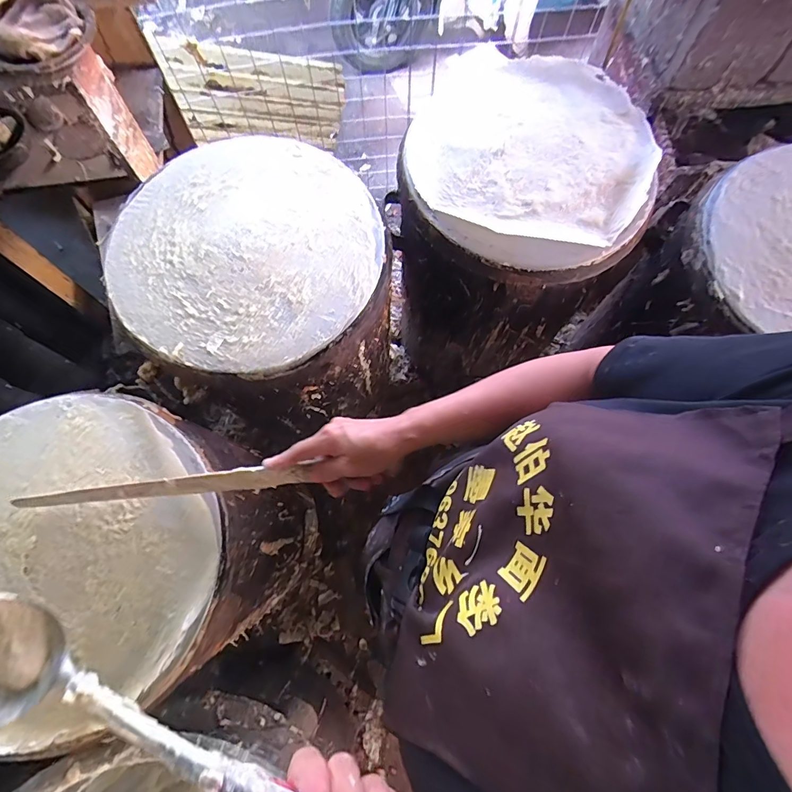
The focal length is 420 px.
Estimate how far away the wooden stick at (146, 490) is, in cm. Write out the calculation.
Endpoints: (13, 499), (308, 473)
Actual span: about 32.6 cm
Span in pixels = sqrt((308 - 13)^2 + (499 - 473)^2) = 296 px
Depth = focal length * actual span / span in pixels = 420 * 32.6 / 296 = 46.3 cm
